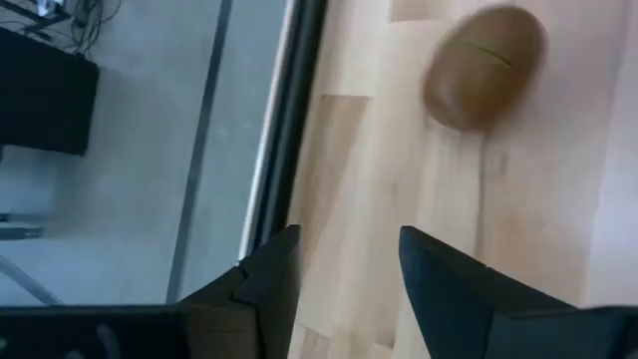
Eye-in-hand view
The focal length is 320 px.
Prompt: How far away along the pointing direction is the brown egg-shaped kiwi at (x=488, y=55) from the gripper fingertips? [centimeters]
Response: 6.5 cm.

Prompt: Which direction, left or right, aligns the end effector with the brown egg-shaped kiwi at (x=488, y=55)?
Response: Right.

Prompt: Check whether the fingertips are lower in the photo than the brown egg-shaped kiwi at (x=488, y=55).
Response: Yes.

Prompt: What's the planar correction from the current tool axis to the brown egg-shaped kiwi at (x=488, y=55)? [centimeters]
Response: 6.8 cm right, then 6.0 cm up.

